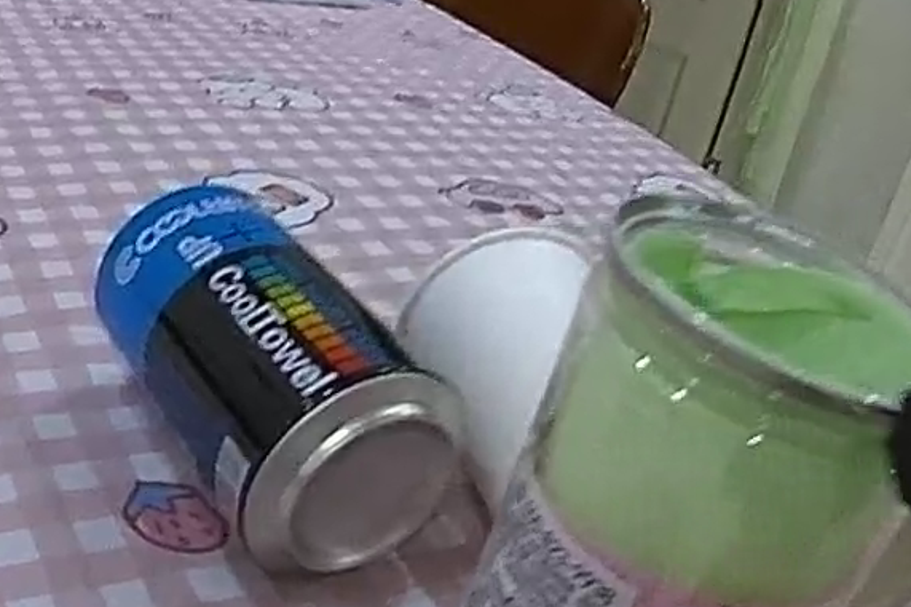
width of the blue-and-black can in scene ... 59mm
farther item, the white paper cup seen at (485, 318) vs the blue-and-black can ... the white paper cup
